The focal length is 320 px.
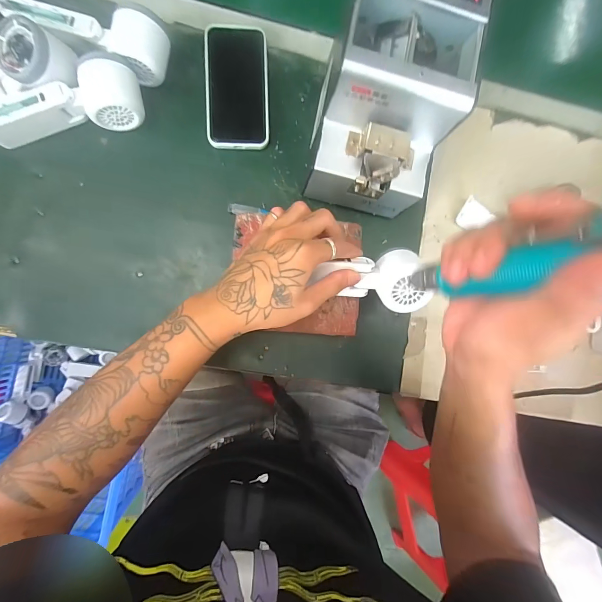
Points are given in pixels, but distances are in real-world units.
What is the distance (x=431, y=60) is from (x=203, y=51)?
0.26 m

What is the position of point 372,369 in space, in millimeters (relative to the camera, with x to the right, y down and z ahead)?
(91, 87, 408)

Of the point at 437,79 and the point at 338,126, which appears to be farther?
the point at 338,126

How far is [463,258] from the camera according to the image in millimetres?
208

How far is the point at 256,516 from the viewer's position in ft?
1.00

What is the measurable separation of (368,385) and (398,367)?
45mm

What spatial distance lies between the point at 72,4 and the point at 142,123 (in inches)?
5.25

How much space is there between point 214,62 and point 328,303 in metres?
0.32

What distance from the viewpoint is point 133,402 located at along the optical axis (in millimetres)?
261

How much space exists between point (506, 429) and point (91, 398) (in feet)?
1.12

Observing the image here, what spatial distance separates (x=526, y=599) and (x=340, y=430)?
0.969 ft

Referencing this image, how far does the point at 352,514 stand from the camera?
1.319 feet

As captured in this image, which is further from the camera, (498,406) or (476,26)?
(476,26)

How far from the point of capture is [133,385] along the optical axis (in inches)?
10.28

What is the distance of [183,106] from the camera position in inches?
15.00

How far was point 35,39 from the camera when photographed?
0.31 meters

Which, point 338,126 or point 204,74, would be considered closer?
point 338,126

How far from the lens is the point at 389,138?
31.3cm

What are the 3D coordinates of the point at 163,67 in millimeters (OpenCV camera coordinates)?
(-159, -269, 366)

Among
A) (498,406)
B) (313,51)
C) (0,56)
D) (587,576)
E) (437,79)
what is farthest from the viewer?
(587,576)

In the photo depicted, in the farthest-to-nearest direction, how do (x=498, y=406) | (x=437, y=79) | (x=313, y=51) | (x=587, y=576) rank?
(x=587, y=576) > (x=313, y=51) > (x=437, y=79) > (x=498, y=406)

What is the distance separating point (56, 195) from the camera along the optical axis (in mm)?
364

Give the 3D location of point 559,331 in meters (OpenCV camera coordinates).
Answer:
(0.145, 0.017, 0.181)
